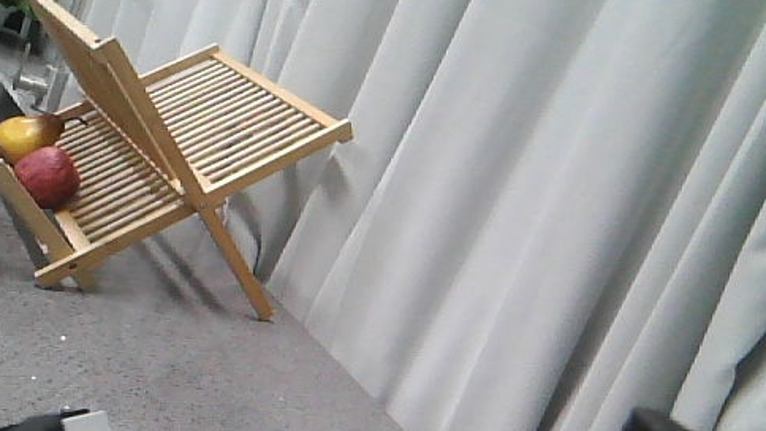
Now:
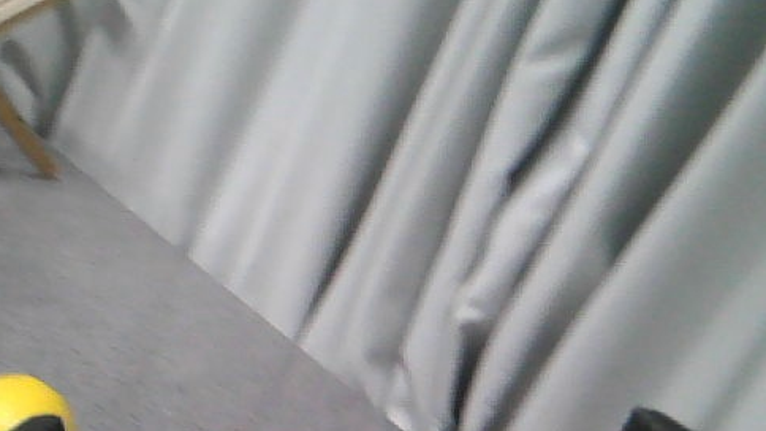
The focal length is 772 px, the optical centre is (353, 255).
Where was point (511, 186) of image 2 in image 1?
[739, 382]
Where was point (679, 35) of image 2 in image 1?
out of view
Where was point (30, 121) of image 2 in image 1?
[253, 266]
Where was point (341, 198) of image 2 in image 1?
[547, 370]
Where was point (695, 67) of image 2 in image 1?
out of view
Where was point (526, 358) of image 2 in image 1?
out of view
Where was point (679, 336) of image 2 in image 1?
out of view
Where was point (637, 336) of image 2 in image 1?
out of view
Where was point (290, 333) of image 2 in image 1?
out of view
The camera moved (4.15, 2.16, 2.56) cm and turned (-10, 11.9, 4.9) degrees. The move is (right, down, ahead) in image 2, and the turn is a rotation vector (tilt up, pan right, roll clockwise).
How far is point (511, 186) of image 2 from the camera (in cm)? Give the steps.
Same point in image 1: (739, 382)
Lens distortion: small
Corrected for the turn = (739, 382) rotated by (10, -11.9, -4.9) degrees = (555, 217)
Shift in x = 555 - 511 = 44 px
Pixels from centre = 555 - 353 = 202 px
Depth = (focal length × move right - pixels from centre × move ahead) / shift = (772 × 4.15 - 202 × 2.56) / 44 = (3203.8 - 517.12) / 44 = 2686.68 / 44 = 61.1 cm
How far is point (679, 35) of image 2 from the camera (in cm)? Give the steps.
Same point in image 1: out of view, so can't triangulate
Depth by eye ≈ 52.6 cm
